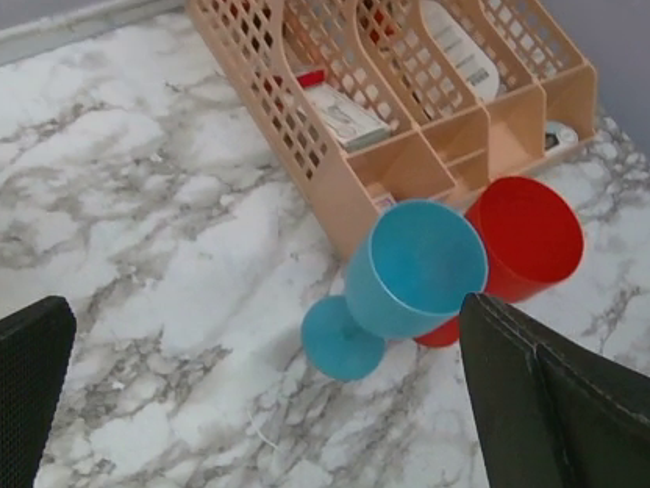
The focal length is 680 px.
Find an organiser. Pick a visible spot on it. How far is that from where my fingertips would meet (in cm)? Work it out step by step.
Where the fingertips would meet: at (263, 310), depth ≈ 14.9 cm
Organiser: at (380, 24), depth ≈ 71.1 cm
Ahead = object depth - fingertip depth = 71.1 - 14.9 = 56.2 cm
Right of the fingertips ≈ 9.5 cm
Down from the fingertips ≈ -22.8 cm
Distance = √(ahead² + right² + down²) = √(56.2² + 9.5² + (-22.8)²) = 61.4 cm
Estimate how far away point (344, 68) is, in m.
0.638
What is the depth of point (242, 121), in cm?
65.2
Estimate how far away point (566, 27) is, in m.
0.845
